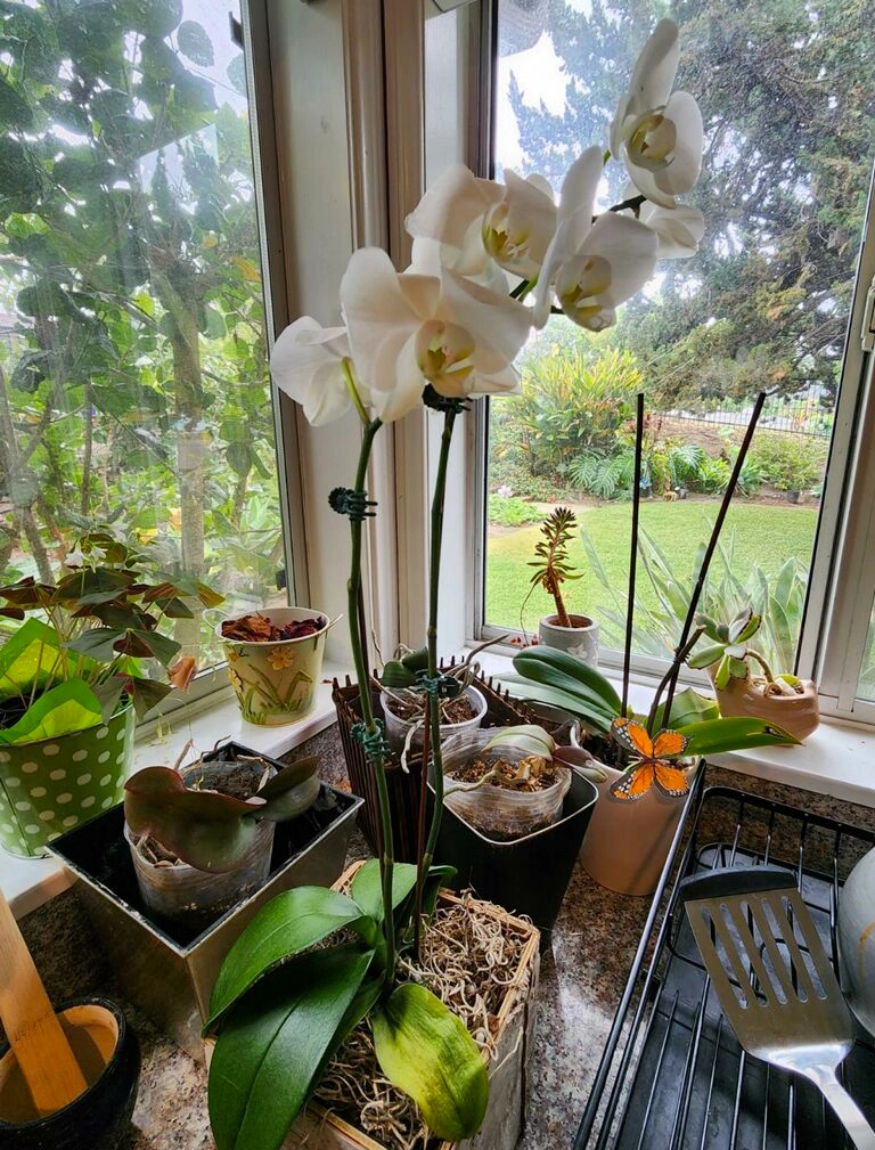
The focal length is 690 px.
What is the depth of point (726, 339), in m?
0.61
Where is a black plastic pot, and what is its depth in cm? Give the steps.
Pixel: (521, 859)
Opposite edges: (454, 880), (582, 841)
Size in the image = sqrt((582 - 454)**2 + (880 - 841)**2) = 134 px
Actual size ~ 9.3 cm
Depth = focal length * actual size / size in the image = 690 * 9.3 / 134 = 47.9 cm
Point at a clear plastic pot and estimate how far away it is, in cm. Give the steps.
Pixel: (205, 885)
Opposite edges: (172, 919), (260, 765)
Size in the image = sqrt((260 - 172)**2 + (919 - 765)**2) = 177 px
Actual size ~ 10.8 cm
Depth = focal length * actual size / size in the image = 690 * 10.8 / 177 = 42.1 cm
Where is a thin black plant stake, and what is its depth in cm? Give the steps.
Pixel: (705, 570)
Opposite edges: (652, 732), (762, 391)
Size in the image = sqrt((762 - 652)**2 + (732 - 391)**2) = 358 px
Actual size ~ 26.6 cm
Depth = focal length * actual size / size in the image = 690 * 26.6 / 358 = 51.3 cm
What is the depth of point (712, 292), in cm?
61.1
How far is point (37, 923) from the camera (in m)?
0.45
